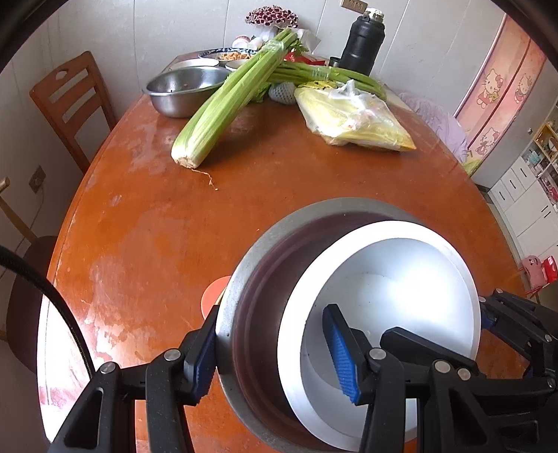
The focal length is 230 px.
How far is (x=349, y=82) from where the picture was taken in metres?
0.332

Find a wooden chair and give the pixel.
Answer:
(72, 101)

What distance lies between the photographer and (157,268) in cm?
19.4

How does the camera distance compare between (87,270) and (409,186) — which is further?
(409,186)

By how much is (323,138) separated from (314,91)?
10.0 centimetres

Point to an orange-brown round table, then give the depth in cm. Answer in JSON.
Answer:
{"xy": [160, 229], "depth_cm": 21.9}

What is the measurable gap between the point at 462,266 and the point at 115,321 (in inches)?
10.32

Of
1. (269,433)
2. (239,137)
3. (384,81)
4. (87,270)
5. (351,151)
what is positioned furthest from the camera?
(384,81)

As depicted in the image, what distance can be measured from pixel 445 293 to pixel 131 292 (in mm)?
244

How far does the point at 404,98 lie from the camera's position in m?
0.948

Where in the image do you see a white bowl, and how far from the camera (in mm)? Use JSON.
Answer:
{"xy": [387, 288], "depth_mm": 122}

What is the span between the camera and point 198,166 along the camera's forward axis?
279mm

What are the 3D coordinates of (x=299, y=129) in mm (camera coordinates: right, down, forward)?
(34, -166, 368)

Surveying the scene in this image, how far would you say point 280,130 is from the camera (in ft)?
1.175

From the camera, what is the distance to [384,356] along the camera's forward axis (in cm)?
6.8

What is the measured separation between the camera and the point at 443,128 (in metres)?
1.003

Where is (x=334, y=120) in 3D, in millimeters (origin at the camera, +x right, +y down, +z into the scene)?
(84, -166, 320)

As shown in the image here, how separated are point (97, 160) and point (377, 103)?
529mm

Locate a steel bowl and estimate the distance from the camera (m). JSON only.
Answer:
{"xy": [242, 288], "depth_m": 0.097}

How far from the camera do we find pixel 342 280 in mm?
122

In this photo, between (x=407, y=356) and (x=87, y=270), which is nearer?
(x=407, y=356)

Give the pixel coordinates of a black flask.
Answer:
[363,42]
